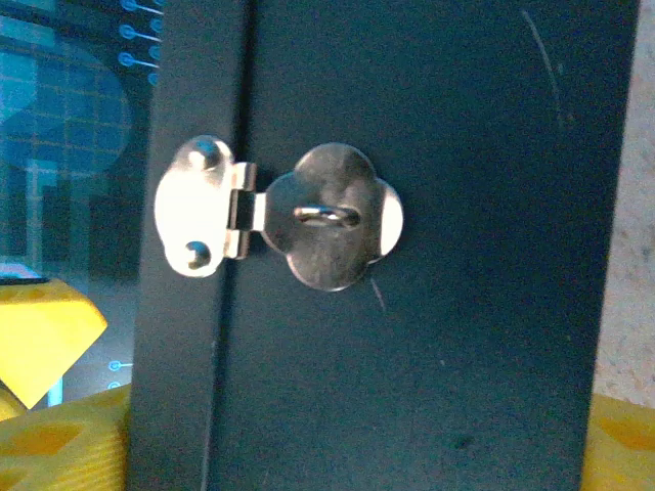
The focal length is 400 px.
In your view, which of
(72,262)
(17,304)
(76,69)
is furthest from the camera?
(72,262)

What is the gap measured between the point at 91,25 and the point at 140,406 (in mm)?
645

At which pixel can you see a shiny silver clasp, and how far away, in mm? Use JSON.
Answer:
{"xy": [328, 220], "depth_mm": 53}

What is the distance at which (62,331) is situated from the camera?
168mm

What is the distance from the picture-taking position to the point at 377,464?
6.3cm

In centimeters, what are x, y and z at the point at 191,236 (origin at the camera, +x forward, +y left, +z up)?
(5.7, 2.0, 0.2)

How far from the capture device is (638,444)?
0.208 ft

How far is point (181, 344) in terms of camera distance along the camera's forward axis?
0.063 m

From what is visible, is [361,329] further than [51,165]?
No

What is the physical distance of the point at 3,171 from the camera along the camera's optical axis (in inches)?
20.68

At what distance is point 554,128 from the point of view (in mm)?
55

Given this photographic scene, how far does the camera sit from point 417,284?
0.059m

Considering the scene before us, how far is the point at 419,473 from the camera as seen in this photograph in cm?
6.2

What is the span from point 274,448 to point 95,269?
63.6 centimetres

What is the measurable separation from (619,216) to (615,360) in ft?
0.150

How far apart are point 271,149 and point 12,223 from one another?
642 mm

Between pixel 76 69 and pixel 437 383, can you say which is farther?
pixel 76 69

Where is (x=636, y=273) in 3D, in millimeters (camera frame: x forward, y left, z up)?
(122, -94, -7)
